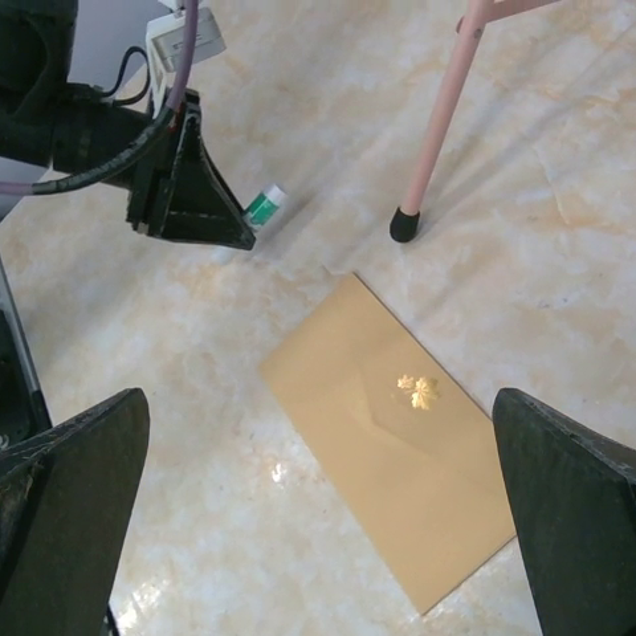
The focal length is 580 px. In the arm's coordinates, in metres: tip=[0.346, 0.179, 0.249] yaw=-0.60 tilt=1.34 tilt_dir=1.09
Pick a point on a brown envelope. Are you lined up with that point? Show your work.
Brown envelope: at (392, 427)
Going straight down, the gripper lands at: (502, 509)
Gap right in the picture ≈ -0.067 m
Gap up in the picture ≈ 0.057 m
Picture right, in the arm's axes = (cos(yaw), sin(yaw)) = (cos(-0.60), sin(-0.60)) = (0.825, -0.565)
Picture up, in the arm's axes = (-sin(yaw), cos(yaw)) = (0.565, 0.825)
Move = gap right * picture right + gap up * picture up = -0.067 * (0.825, -0.565) + 0.057 * (0.565, 0.825) = (-0.023, 0.085) m
Target = tip + move = (0.346, 0.179) + (-0.023, 0.085) = (0.323, 0.264) m
Length of the move = sqrt((-0.023)^2 + 0.085^2) = 0.088 m
Lined up (within 0.02 m)? 0.088 >= 0.02, so no
